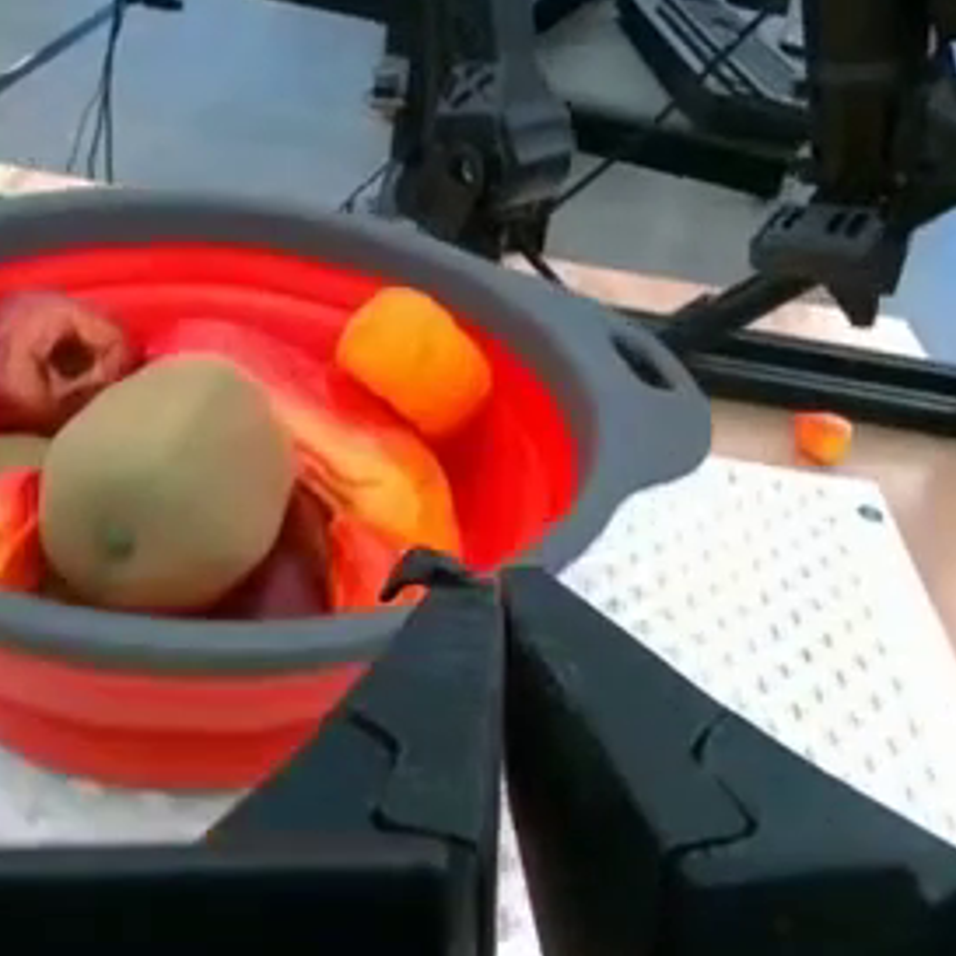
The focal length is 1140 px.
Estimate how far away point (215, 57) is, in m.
3.820
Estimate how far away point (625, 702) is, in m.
0.076
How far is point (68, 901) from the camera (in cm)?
3.5
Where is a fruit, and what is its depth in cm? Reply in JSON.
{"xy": [169, 470], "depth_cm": 21.7}
